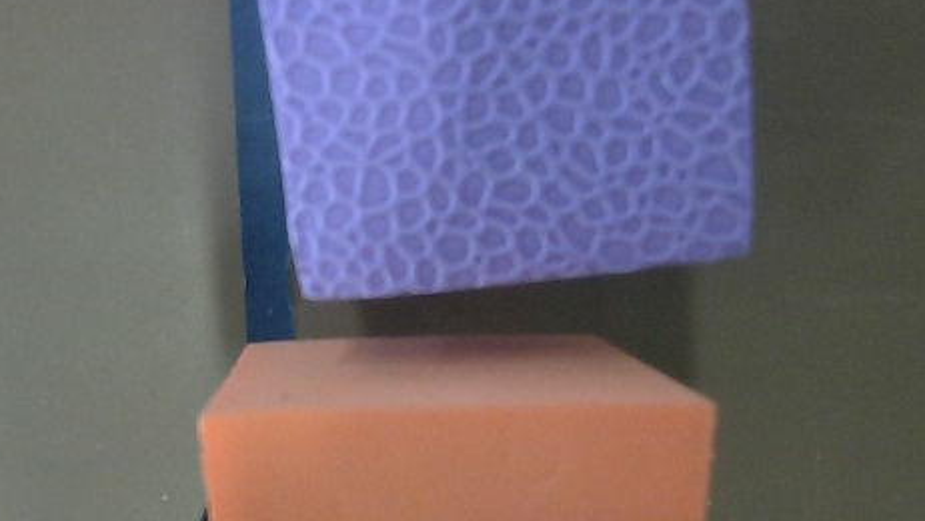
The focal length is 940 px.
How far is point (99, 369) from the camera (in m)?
0.195
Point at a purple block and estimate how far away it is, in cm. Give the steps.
Pixel: (505, 5)
Endpoints: (268, 63), (747, 26)
Size in the image = sqrt((747 - 268)^2 + (63 - 26)^2) = 480 px
Actual size ≈ 5.7 cm
Distance = focal length * actual size / size in the image = 940 * 5.7 / 480 = 11.2 cm
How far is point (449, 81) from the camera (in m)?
0.114
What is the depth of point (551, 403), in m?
0.111
